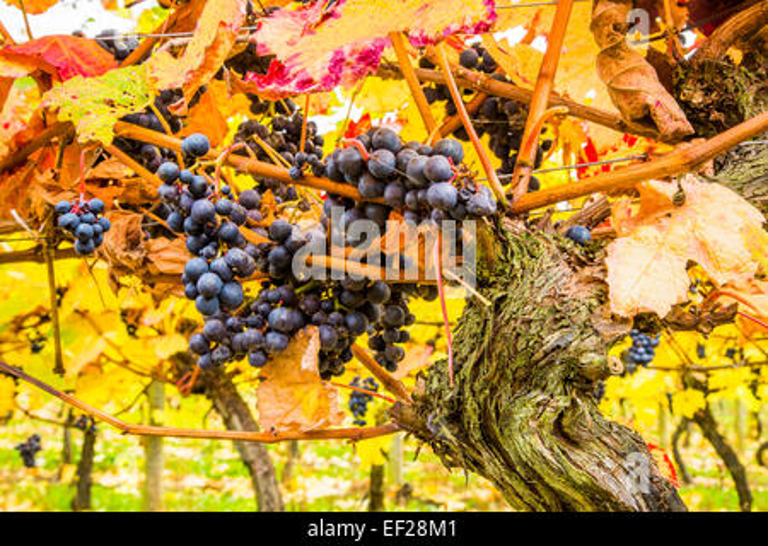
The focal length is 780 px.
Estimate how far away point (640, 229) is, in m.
0.424
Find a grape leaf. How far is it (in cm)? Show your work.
Position in the image: (101, 101)
Edge pixels: (58, 113), (149, 87)
Span in pixels = sqrt((149 - 58)^2 + (113 - 87)^2) = 95 px
Actual span ≈ 5.6 cm
Depth = focal length * actual span / span in pixels = 780 * 5.6 / 95 = 46.0 cm
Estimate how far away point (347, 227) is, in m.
0.451
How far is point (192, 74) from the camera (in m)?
0.448
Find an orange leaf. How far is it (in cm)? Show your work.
Position in the image: (297, 389)
Edge pixels: (296, 429), (302, 330)
Span in pixels = sqrt((302 - 296)^2 + (429 - 330)^2) = 99 px
Actual span ≈ 6.2 cm
Depth = focal length * actual span / span in pixels = 780 * 6.2 / 99 = 48.8 cm
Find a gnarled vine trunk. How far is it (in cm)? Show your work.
Position in the image: (536, 386)
Edge pixels: (488, 239), (574, 509)
Span in pixels = sqrt((574 - 488)^2 + (509 - 239)^2) = 283 px
Actual span ≈ 16.6 cm
Depth = focal length * actual span / span in pixels = 780 * 16.6 / 283 = 45.8 cm
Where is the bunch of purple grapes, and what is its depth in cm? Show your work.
Position in the image: (408, 180)
Edge pixels: (326, 162), (494, 198)
Span in pixels = sqrt((494 - 326)^2 + (198 - 162)^2) = 172 px
Actual span ≈ 8.9 cm
Depth = focal length * actual span / span in pixels = 780 * 8.9 / 172 = 40.4 cm
